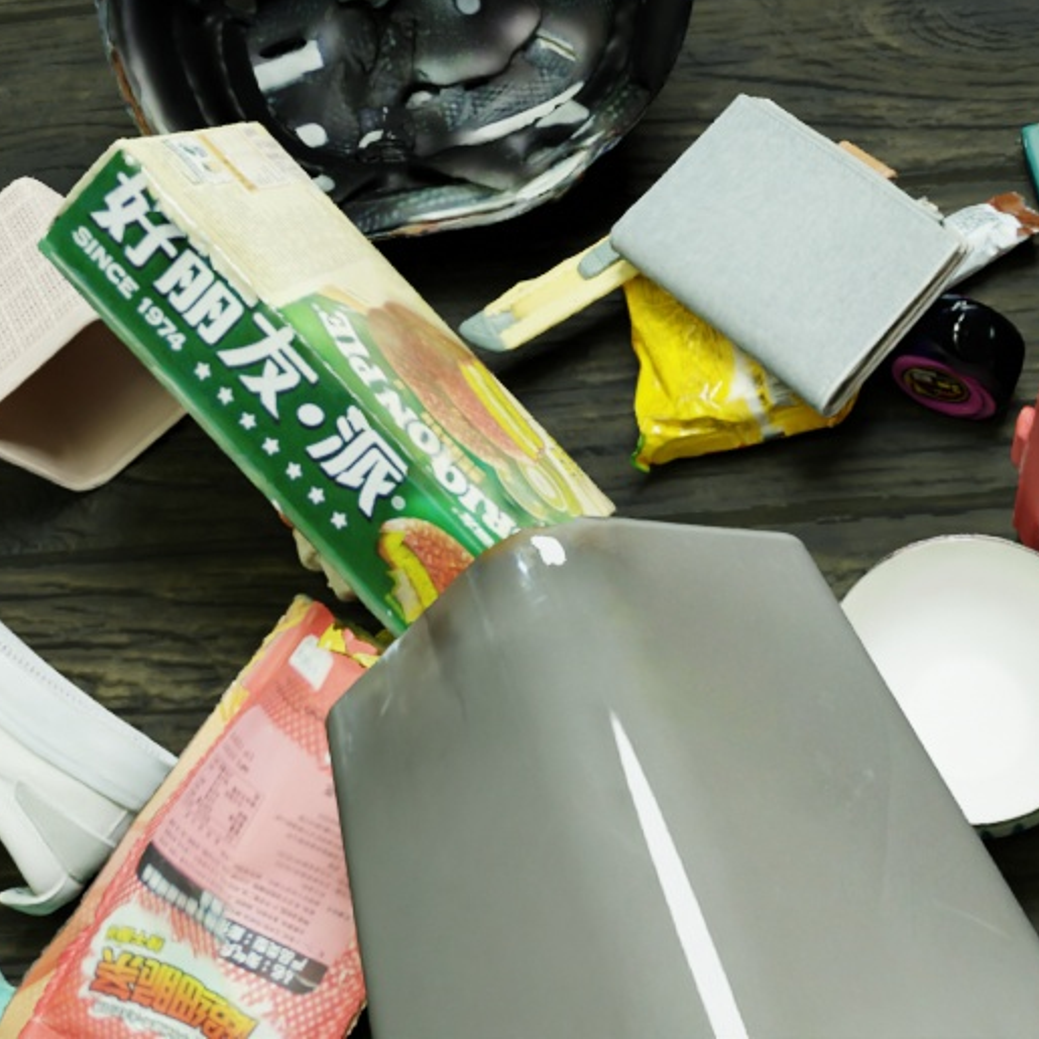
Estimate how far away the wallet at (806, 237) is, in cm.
81.2
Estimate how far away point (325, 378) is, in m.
0.735
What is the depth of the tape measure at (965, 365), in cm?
81.0
